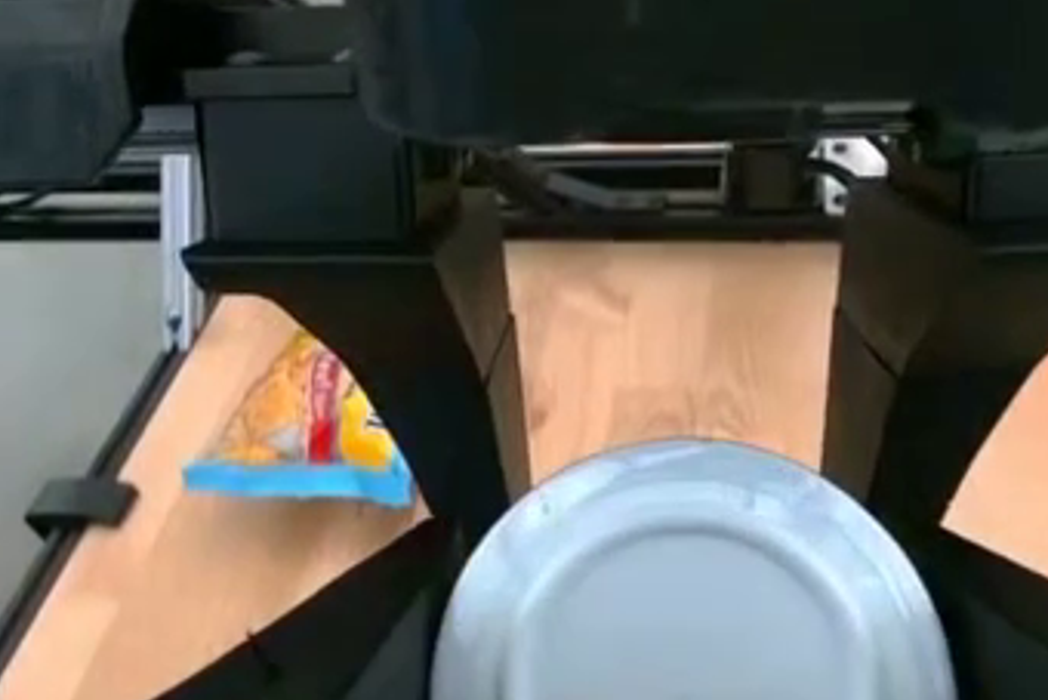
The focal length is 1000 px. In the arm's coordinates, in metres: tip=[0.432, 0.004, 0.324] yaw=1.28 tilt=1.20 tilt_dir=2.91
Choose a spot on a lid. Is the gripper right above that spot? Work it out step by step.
Lid: at (691, 683)
Spot straight below the gripper: (664, 554)
Error right in the image: about 0.002 m
Error up in the image: about -0.023 m
Image right, in the arm's axes = (cos(yaw), sin(yaw)) = (cos(1.28), sin(1.28)) = (0.287, 0.958)
Image up, in the arm's axes = (-sin(yaw), cos(yaw)) = (-0.958, 0.287)
Move = error right * image right + error up * image up = 0.002 * (0.287, 0.958) + (-0.023) * (-0.958, 0.287) = (0.023, -0.005) m
New position = tip + move = (0.432, 0.004) + (0.023, -0.005) = (0.455, -0.001) m
Distance to move = sqrt(0.023^2 + (-0.005)^2) = 0.024 m
Lined up (within 0.02 m)? 0.024 >= 0.02, so no
